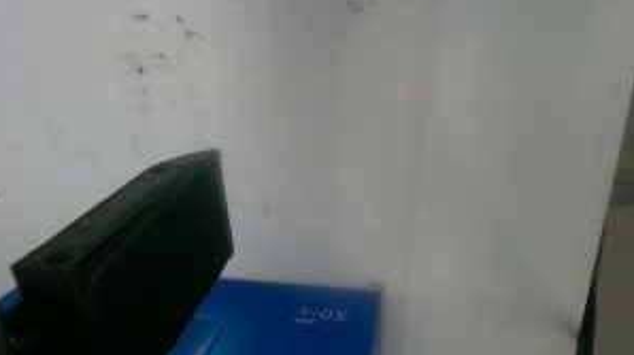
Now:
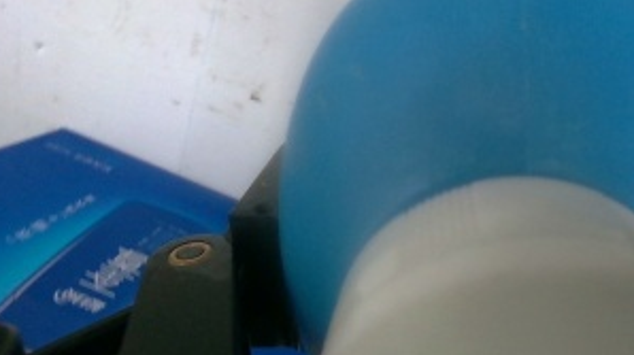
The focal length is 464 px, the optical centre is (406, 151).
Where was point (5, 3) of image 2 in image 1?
out of view
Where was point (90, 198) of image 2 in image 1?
hidden
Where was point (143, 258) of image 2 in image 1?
out of view
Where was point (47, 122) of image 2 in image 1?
hidden
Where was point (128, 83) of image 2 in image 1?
[90, 203]
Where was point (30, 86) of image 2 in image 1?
[3, 236]
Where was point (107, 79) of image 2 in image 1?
[69, 206]
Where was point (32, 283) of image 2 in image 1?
out of view
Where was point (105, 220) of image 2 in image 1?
hidden
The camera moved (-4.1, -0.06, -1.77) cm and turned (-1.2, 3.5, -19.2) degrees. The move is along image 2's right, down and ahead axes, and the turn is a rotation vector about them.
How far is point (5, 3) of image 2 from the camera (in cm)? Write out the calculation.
In image 1: out of view, so can't triangulate
Depth by eye ≈ 30.7 cm
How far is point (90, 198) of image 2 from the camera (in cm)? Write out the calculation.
In image 1: hidden, so can't triangulate
Depth by eye ≈ 28.1 cm
